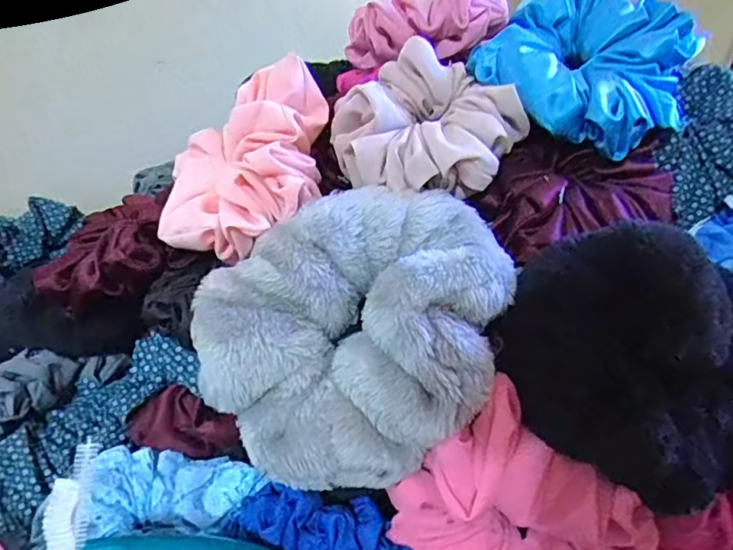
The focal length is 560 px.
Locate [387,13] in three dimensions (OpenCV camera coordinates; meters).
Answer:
(0.013, -0.159, 0.340)

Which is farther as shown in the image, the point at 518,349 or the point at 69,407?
the point at 69,407

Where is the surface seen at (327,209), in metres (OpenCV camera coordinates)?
(-0.018, -0.031, 0.266)

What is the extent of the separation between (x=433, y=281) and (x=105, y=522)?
0.661 ft

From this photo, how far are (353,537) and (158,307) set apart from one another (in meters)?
0.149

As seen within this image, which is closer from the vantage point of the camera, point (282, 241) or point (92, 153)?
point (282, 241)

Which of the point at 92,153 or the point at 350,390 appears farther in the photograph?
the point at 92,153

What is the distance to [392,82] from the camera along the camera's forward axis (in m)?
0.313

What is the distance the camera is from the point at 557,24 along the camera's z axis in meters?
0.334

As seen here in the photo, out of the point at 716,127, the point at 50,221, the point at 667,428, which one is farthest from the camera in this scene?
the point at 50,221

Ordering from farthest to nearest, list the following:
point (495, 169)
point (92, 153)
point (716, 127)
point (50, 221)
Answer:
point (92, 153) > point (50, 221) > point (716, 127) > point (495, 169)

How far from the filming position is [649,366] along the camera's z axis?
23.5 cm

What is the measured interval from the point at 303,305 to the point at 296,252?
2.5cm

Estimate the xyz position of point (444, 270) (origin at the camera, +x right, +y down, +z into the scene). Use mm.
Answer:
(33, -2, 236)

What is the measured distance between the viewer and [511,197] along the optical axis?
29.5 cm

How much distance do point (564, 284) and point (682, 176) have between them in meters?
0.140

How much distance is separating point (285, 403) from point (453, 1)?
0.844 ft

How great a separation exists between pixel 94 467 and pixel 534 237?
0.263 metres

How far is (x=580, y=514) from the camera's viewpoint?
0.243 metres

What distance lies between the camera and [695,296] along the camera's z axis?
0.233 m

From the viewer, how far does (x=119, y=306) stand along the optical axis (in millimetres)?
341

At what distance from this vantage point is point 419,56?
0.311 meters

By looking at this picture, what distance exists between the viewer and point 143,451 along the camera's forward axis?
1.019ft
